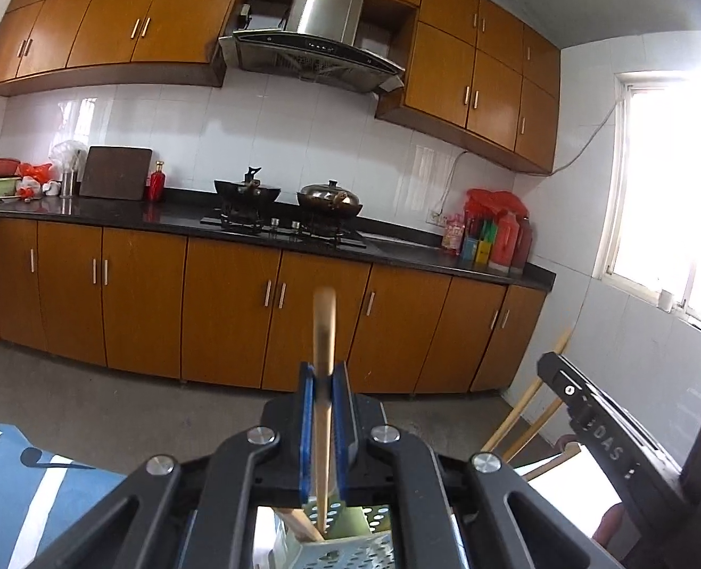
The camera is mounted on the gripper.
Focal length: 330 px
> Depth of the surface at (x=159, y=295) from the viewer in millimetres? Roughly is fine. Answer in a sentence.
The estimated depth of the surface at (x=159, y=295) from the camera is 1151 mm.
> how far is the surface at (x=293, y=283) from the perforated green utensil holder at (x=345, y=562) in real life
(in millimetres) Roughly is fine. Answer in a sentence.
In the real scene, the perforated green utensil holder at (x=345, y=562) and the surface at (x=293, y=283) are separated by 1142 mm, point to point.
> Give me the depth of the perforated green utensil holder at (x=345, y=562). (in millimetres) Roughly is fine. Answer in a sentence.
The camera is separated from the perforated green utensil holder at (x=345, y=562) by 197 mm.
